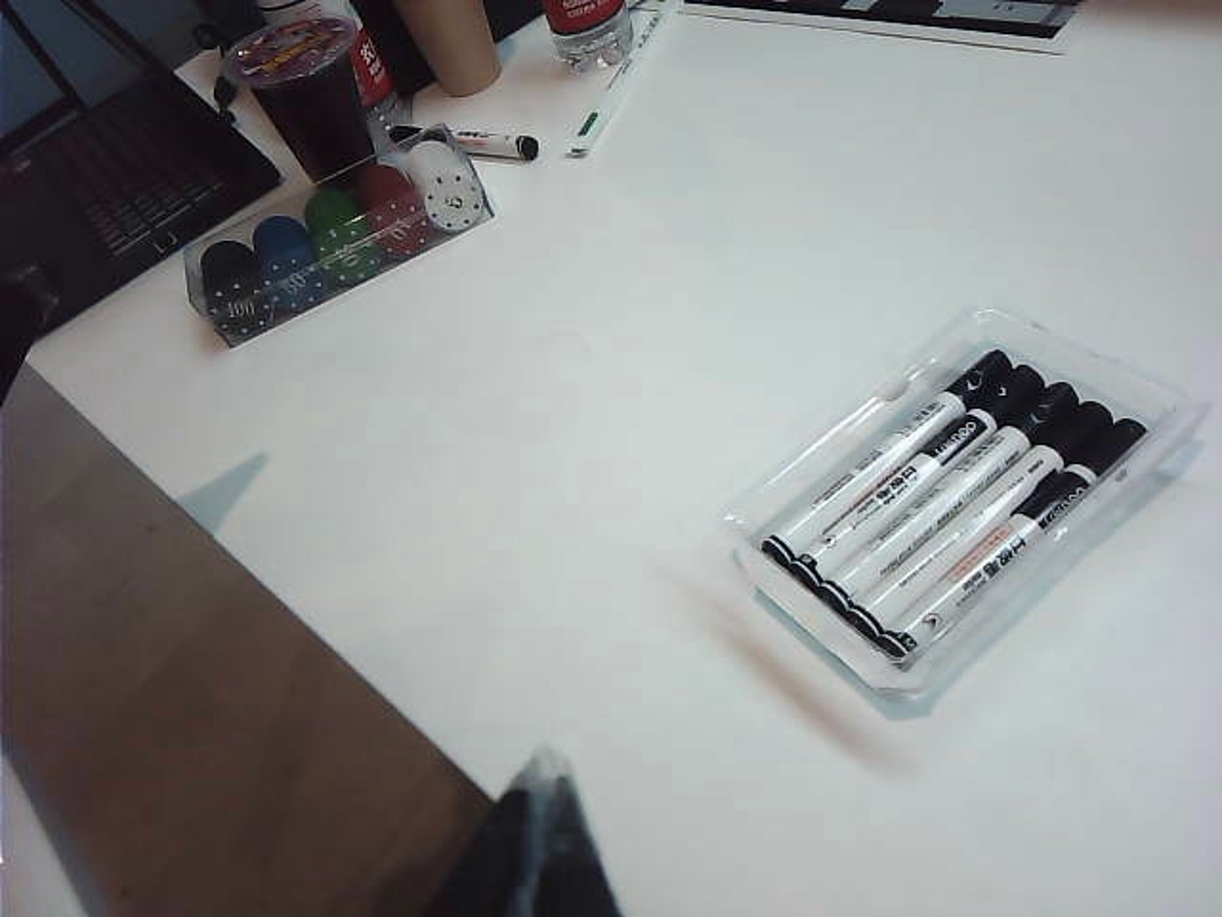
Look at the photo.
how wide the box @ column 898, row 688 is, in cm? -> 11.3 centimeters
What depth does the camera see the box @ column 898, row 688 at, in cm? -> 31.2 centimeters
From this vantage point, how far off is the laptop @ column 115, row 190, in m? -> 0.757 meters
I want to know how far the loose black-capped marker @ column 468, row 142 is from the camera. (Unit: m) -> 0.659 meters
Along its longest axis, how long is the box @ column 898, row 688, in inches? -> 6.8 inches
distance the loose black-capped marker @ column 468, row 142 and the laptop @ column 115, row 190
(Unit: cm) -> 33.8 centimeters
